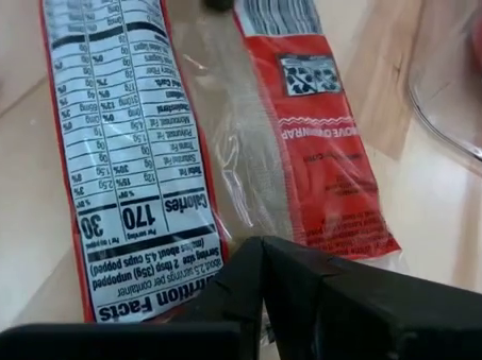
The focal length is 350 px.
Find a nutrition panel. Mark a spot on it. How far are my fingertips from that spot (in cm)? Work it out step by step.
Where the fingertips would meet: pixel (258, 254), depth: about 11.0 cm
Nutrition panel: pixel (162, 289), depth: about 10.7 cm
Forward = object depth - fingertip depth = 10.7 - 11.0 = -0.3 cm
Right of the fingertips: about -3.0 cm
Down from the fingertips: about 1.1 cm
Total distance = sqrt(forward^2 + right^2 + down^2) = sqrt((-0.3)^2 + (-3.0)^2 + 1.1^2) = 3.2 cm
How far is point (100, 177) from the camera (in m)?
0.109
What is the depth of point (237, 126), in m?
0.135
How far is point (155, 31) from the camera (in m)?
0.127
